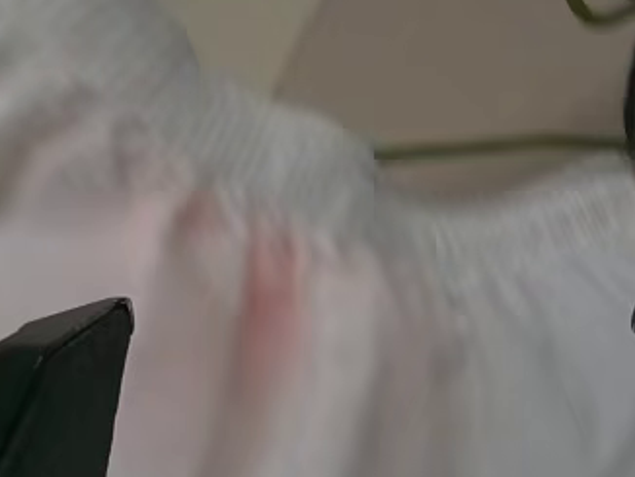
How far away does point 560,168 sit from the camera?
0.327 meters

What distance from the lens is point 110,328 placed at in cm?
9.3

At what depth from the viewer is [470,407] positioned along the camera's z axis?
0.231 m

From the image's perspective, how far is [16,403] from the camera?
0.069m

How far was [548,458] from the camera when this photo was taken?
0.732 feet
